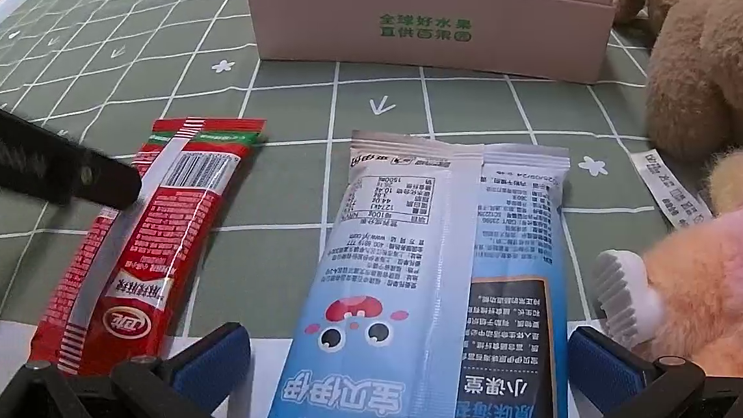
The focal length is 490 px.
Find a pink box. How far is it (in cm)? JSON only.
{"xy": [321, 2], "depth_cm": 24.1}
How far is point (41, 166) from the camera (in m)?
0.095
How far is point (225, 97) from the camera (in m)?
0.248
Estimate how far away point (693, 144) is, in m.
0.200
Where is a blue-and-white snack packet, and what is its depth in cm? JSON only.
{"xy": [426, 353], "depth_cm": 12.7}
